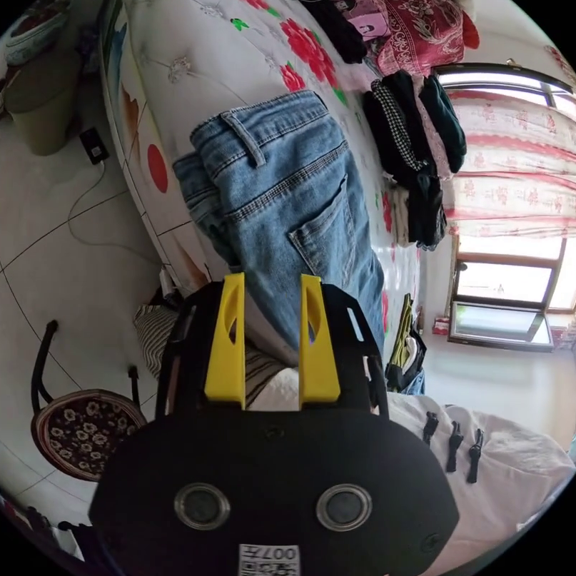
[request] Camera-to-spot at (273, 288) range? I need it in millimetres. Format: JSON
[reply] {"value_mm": 179}
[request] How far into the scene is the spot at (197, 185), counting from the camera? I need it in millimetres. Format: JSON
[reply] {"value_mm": 135}
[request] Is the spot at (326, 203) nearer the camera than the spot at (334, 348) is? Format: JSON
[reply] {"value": false}
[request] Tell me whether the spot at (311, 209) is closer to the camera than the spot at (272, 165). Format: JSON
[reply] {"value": false}
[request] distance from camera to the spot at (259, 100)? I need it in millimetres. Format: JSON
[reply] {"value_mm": 151}
